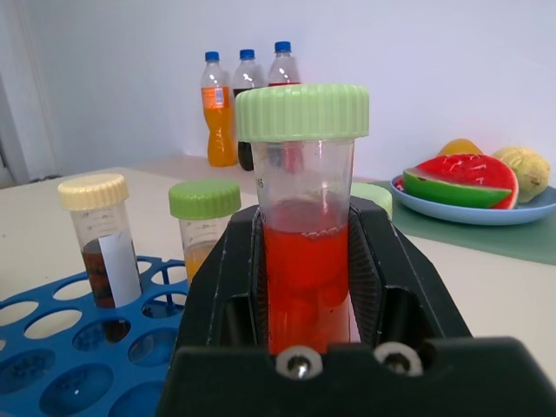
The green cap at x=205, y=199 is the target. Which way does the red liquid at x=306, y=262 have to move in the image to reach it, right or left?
left
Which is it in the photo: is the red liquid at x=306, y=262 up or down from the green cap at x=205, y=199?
down
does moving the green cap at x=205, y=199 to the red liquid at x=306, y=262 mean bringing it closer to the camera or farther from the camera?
closer
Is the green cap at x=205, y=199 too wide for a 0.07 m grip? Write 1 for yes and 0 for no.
0
